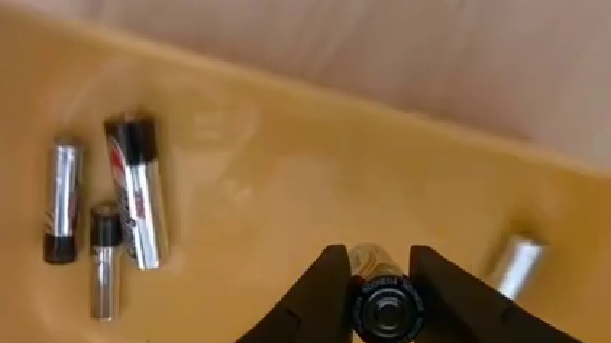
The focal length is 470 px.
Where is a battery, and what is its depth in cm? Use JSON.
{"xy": [132, 148], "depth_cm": 14.8}
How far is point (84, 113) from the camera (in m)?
0.150
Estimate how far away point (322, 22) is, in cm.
14.5
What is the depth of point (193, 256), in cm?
17.3
